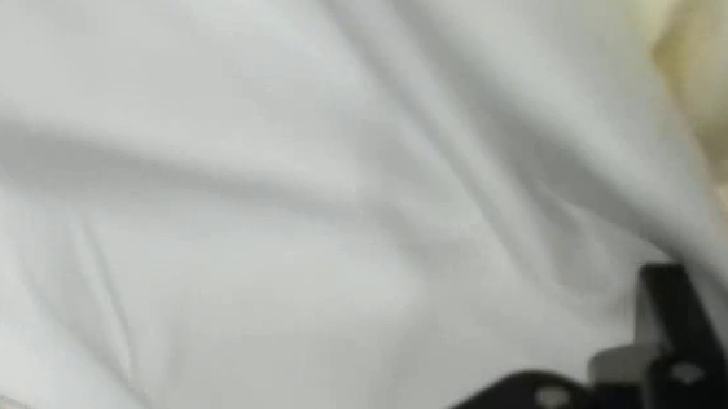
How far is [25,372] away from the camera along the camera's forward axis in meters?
0.33

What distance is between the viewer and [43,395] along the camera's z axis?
0.33 metres

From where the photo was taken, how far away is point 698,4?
0.21 meters

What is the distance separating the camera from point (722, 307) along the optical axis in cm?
14.3

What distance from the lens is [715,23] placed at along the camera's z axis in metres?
0.21

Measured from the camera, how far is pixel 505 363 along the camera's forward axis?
260 millimetres

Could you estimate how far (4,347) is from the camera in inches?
13.07
